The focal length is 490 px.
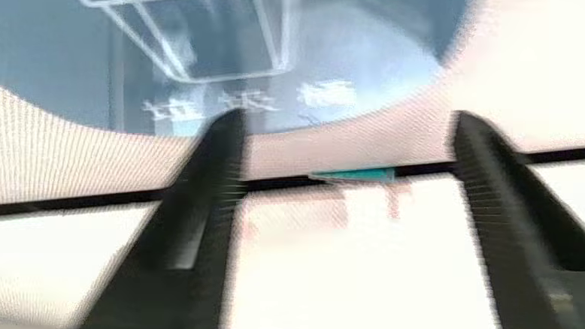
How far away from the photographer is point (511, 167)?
0.341ft

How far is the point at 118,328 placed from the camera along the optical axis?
0.074 meters

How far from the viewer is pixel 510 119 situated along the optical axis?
0.149 meters

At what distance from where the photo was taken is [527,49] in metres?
0.110

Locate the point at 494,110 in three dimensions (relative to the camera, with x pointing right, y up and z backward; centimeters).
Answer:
(6.1, 1.6, -14.3)

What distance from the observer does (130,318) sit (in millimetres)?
75

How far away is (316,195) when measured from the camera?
0.611ft

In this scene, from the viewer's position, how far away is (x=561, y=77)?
0.399 feet

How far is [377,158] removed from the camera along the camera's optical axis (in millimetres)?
177

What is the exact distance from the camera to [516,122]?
0.493 ft
